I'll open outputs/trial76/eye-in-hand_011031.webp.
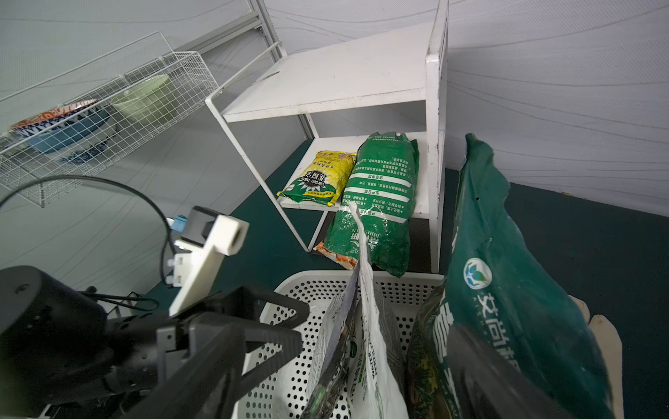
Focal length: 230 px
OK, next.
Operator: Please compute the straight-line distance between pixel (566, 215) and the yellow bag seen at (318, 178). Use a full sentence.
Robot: A string stretched from pixel (566, 215) to the yellow bag seen at (318, 178) would measure 50.6cm.
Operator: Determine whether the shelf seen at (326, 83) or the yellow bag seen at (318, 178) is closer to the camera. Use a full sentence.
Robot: Looking at the shelf seen at (326, 83) and the yellow bag seen at (318, 178), the camera sits closer to the shelf.
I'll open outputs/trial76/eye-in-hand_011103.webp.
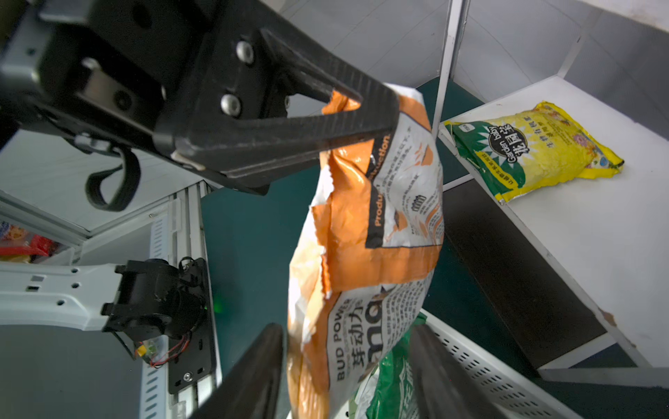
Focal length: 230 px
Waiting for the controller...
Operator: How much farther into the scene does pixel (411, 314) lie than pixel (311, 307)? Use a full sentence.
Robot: Compared with pixel (311, 307), pixel (411, 314) is farther from the lens by 2.2cm.
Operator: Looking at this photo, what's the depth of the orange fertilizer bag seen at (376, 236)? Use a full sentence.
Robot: The scene depth at the orange fertilizer bag seen at (376, 236) is 9.0cm.
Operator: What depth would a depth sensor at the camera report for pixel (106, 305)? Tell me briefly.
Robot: The camera sees pixel (106, 305) at a depth of 27.1cm.
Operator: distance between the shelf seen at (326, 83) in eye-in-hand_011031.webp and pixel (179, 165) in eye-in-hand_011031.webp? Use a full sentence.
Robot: A string stretched from the shelf seen at (326, 83) in eye-in-hand_011031.webp to pixel (179, 165) in eye-in-hand_011031.webp would measure 57.0cm.
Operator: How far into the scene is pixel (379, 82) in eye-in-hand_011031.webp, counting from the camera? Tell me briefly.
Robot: The depth of pixel (379, 82) in eye-in-hand_011031.webp is 25.8cm.
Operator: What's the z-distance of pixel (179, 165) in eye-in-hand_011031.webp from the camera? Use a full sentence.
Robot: Relative to the camera, pixel (179, 165) in eye-in-hand_011031.webp sits at a depth of 66.5cm.
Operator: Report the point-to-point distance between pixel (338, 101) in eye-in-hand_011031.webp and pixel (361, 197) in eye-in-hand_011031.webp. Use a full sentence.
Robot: In the real scene, pixel (338, 101) in eye-in-hand_011031.webp and pixel (361, 197) in eye-in-hand_011031.webp are separated by 14.1cm, point to point.
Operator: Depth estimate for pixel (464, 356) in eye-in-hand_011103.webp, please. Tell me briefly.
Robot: Pixel (464, 356) in eye-in-hand_011103.webp sits 29.2cm from the camera.
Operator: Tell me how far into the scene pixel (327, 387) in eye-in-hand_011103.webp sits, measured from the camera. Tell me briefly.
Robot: The camera is separated from pixel (327, 387) in eye-in-hand_011103.webp by 8.0cm.
